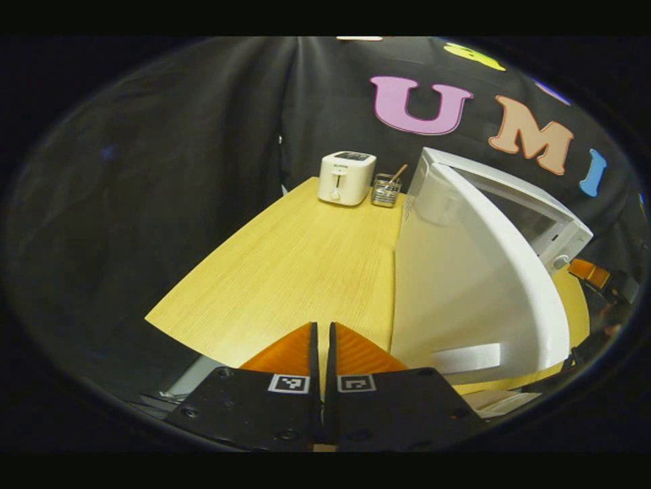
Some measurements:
Q1. Depth check: which is nearer the camera, the spot at pixel (305, 332) or the spot at pixel (461, 114)?
A1. spot at pixel (305, 332)

Q2. Tell me how far into the scene the spot at pixel (288, 317) sits, measured from the camera. Report lengths in millimeters. Just the number.
A2. 311

Q3. So how far away from us is the spot at pixel (367, 310) in this picture, in millimeters? Just the number.
A3. 334

Q4. Estimate, in the real 3D scene, the distance from the spot at pixel (288, 317) to the spot at pixel (167, 127). Report lengths in millimeters. Just the number.
A4. 519

